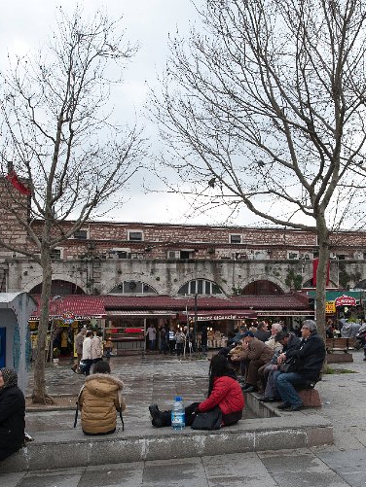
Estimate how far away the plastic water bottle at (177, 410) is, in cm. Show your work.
Edges: (177, 396), (178, 430)
True size ~ 38.5 cm
Apparent size = sqrt((178 - 177)**2 + (430 - 396)**2) = 34 px
Focal length ~ 540 px
Distance = focal length * true size / apparent size = 540 * 38.5 / 34 = 611.5 cm
